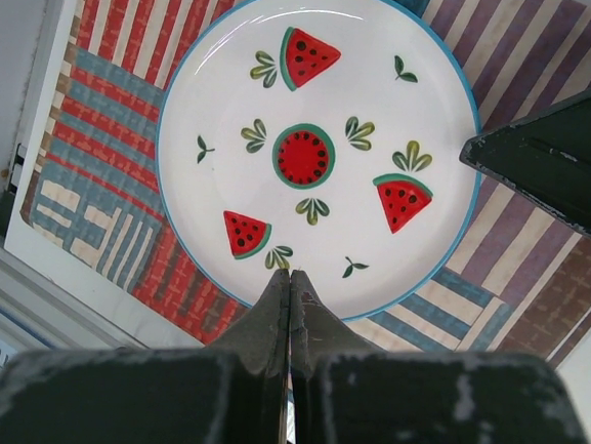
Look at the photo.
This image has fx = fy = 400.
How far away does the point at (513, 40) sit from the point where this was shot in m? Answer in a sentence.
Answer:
The point at (513, 40) lies at roughly 0.22 metres from the camera.
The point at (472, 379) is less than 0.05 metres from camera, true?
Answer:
Yes
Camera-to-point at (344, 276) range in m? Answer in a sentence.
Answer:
The point at (344, 276) lies at roughly 0.27 metres from the camera.
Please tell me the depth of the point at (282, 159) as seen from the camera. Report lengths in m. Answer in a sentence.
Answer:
The point at (282, 159) has a depth from the camera of 0.26 metres.
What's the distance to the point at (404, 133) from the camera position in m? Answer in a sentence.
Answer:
The point at (404, 133) appears at a camera distance of 0.24 metres.
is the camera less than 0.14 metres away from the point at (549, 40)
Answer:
No
